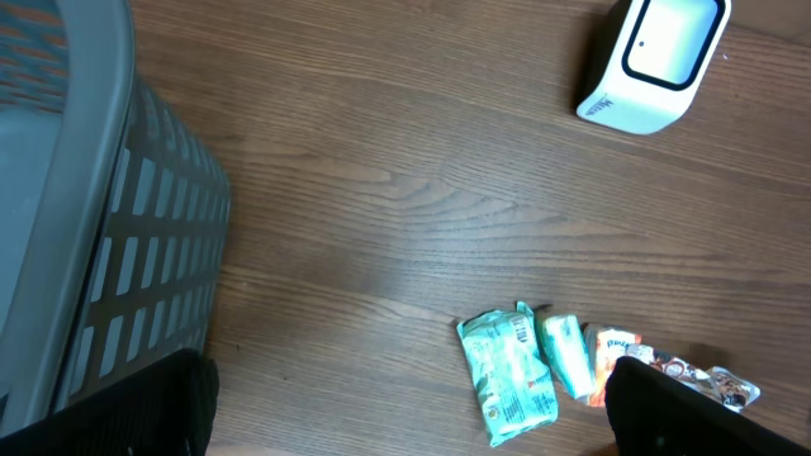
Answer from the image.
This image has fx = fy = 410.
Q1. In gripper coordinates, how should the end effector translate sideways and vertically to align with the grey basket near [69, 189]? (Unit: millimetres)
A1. Go 100 mm to the left and 30 mm up.

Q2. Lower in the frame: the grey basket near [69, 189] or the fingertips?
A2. In the frame, the fingertips appear lower than the grey basket near [69, 189].

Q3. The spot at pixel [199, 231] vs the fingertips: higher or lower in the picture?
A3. The spot at pixel [199, 231] is higher in the picture.

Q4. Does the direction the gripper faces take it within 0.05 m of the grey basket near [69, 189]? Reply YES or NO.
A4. NO

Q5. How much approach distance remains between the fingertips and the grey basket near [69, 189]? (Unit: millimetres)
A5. Still 42 mm.

